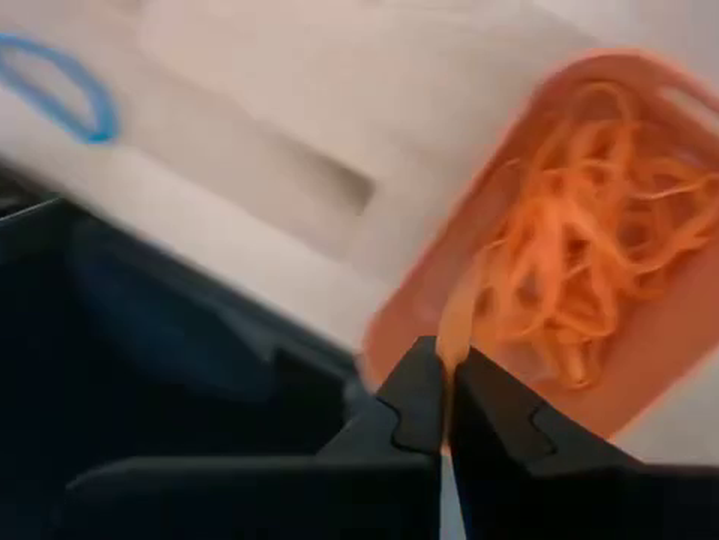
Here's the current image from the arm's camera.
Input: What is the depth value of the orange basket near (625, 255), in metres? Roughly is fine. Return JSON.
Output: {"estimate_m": 0.18}
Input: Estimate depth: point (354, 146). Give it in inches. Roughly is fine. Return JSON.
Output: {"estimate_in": 9}
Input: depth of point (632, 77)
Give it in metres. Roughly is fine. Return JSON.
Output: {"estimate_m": 0.15}
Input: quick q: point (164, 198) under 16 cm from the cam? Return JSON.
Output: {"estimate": false}
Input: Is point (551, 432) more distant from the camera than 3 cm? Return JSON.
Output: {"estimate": true}
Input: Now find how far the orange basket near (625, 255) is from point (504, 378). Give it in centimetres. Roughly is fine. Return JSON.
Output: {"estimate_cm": 13}
